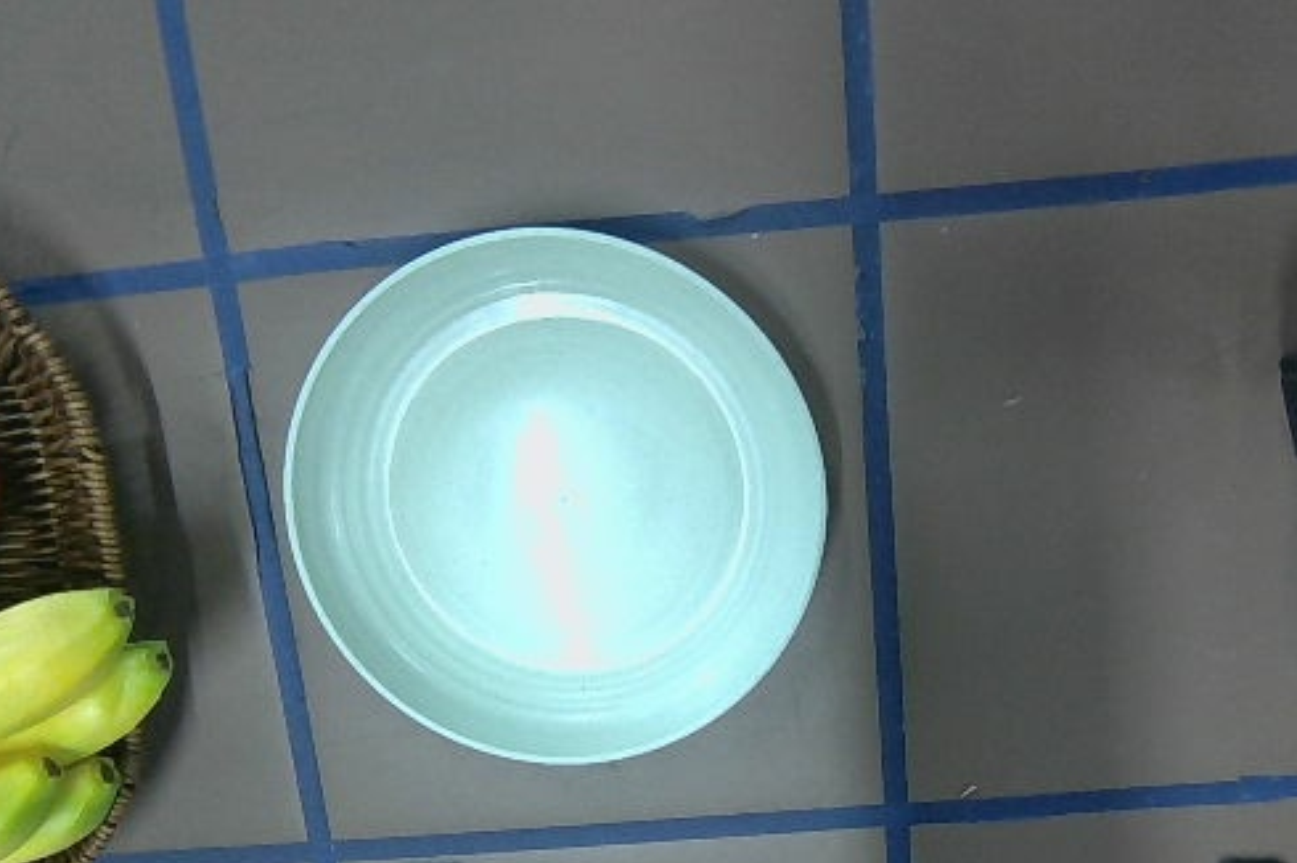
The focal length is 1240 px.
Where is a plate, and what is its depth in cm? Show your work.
Position in the image: (554, 491)
Opposite edges: (311, 374), (798, 618)
Size in pixels = √((798 - 311)² + (618 - 374)²) = 545 px
Physical size ≈ 19.5 cm
Depth = focal length · physical size / size in pixels = 1240 · 19.5 / 545 = 44.4 cm
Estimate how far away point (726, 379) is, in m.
0.447
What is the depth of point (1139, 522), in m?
0.470
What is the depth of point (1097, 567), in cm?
47.5
